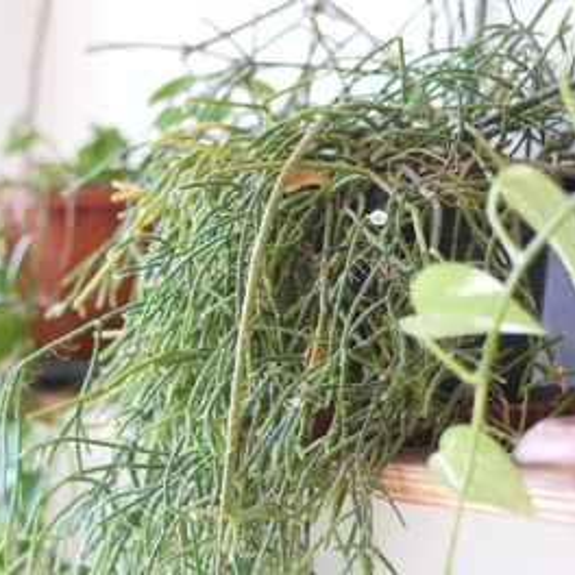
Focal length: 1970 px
1. Work out how far the heart-shaped leaf at (462, 303) is from the camera's viewpoint. [centimeters] Use a full sentence.
The camera sees the heart-shaped leaf at (462, 303) at a depth of 88.7 centimeters.
2. depth of the terracotta pot at (62, 251)
[centimeters] Use a full sentence.
Seen from the camera, the terracotta pot at (62, 251) lies at a depth of 164.9 centimeters.
3. Determine whether the green leaf at (541, 214) is positioned at a distance of less than 50 centimeters from the camera.
nope
4. Please report the distance between the lens and the spot at pixel (467, 465). [centimeters] Use a full sentence.
Seen from the camera, the spot at pixel (467, 465) lies at a depth of 91.6 centimeters.
5. does the camera sit more than 62 centimeters from the spot at pixel (349, 268)
yep
6. How much distance separates the camera from the spot at pixel (312, 393)? [centimeters] Use a full sentence.
From the viewpoint of this photo, the spot at pixel (312, 393) is 109.3 centimeters away.
7. How far away does the spot at pixel (384, 436) sit from the point where this was shot? [centimeters] Use a full sentence.
The distance between the lens and the spot at pixel (384, 436) is 110.7 centimeters.
